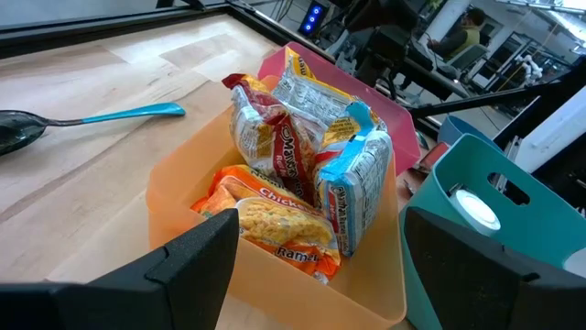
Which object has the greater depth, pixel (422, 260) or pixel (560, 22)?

pixel (560, 22)

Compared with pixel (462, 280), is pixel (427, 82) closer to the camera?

no

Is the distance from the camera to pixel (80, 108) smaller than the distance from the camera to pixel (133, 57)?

yes

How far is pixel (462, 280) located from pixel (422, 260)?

1.9 centimetres

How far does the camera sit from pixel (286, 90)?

32.9 centimetres

